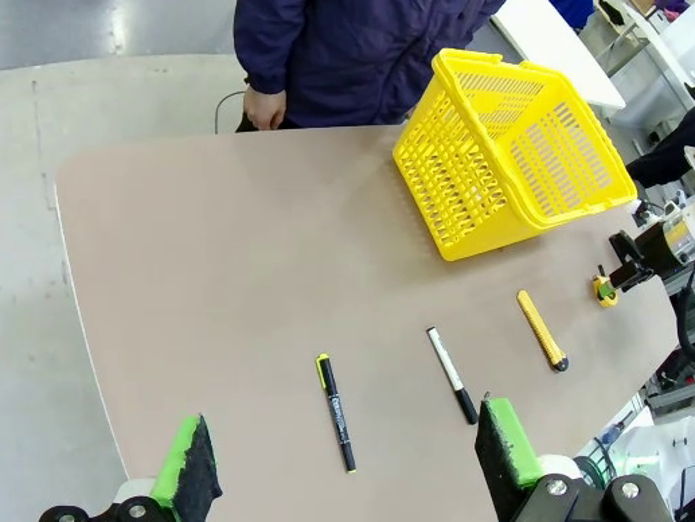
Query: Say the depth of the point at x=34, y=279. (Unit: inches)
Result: The depth is 46.1 inches.
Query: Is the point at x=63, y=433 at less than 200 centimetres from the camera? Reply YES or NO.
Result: YES
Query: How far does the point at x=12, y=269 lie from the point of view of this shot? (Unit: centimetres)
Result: About 114.6 centimetres.
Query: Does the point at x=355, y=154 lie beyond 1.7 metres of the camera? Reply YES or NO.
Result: NO
